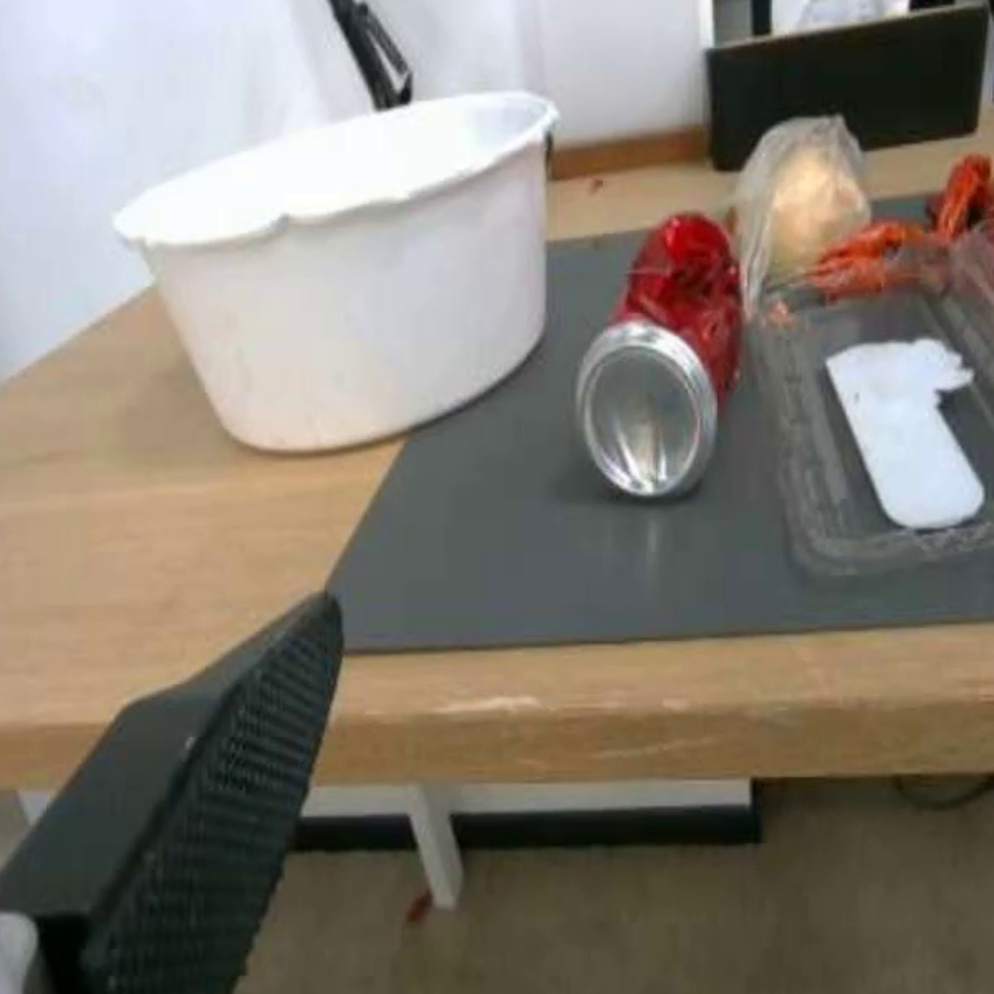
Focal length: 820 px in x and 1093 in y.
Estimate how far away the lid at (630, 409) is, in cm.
31.9
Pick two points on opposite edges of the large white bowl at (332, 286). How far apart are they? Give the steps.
Real size ≈ 18.6 cm
Opposite edges: (182, 340), (543, 213)
Apparent size = √((543 - 182)² + (340 - 213)²) = 383 px
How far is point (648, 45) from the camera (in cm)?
77.7
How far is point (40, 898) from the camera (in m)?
0.07
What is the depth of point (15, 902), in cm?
6.6
